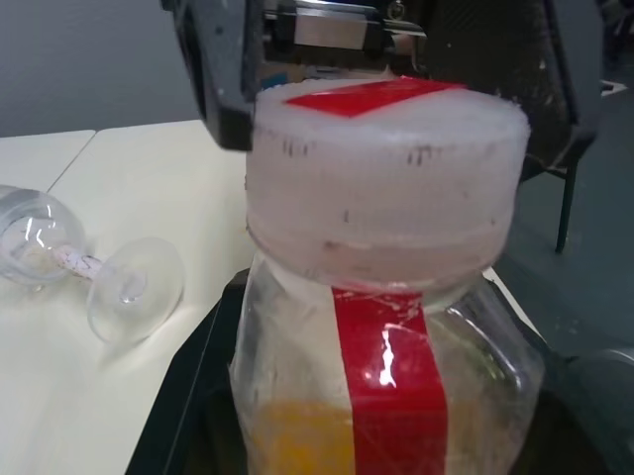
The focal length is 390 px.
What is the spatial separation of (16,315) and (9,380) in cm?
5.5

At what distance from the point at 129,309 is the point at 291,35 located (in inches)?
8.93

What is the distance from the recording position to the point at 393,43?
0.339 ft

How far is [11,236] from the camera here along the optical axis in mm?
256

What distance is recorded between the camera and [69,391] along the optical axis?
22.1cm

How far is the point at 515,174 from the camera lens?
6.1 cm

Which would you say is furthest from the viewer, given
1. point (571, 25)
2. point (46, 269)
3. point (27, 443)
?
point (46, 269)

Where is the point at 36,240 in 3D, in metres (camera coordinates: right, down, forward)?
(-0.192, 0.001, 0.263)

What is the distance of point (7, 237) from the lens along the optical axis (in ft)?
0.838

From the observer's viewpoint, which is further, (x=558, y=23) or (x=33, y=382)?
(x=33, y=382)

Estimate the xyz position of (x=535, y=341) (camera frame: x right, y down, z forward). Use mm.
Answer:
(37, 17, 65)

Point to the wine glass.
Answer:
(90,268)

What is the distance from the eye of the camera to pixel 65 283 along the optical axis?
0.937 feet

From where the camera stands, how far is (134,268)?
293mm

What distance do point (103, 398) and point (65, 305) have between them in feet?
0.288

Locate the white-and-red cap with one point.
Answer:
(386, 189)

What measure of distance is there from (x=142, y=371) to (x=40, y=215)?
137 millimetres

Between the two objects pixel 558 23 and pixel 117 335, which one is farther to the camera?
pixel 117 335

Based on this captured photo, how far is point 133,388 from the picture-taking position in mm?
221
